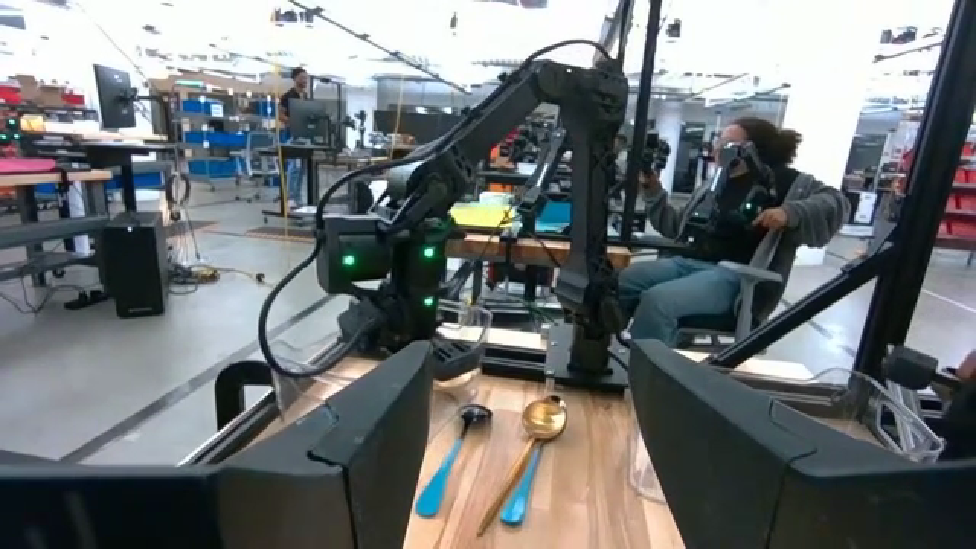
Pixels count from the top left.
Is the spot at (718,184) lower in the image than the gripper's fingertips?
no
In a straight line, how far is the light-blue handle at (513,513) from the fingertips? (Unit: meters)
0.388
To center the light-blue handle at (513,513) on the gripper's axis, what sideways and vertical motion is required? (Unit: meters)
right by 0.009, then down by 0.296
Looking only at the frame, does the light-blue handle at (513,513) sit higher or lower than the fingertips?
lower
